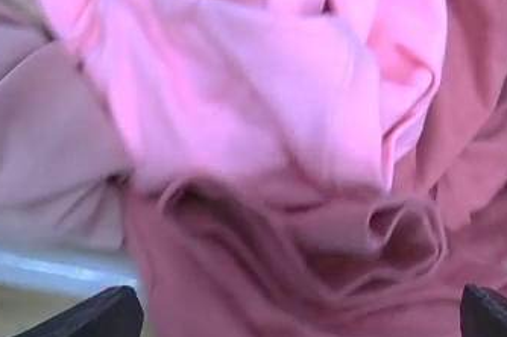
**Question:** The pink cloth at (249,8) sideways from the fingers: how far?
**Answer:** Left by 0.6 inches.

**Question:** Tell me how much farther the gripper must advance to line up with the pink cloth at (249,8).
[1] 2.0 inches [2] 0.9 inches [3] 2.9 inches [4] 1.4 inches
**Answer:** 3

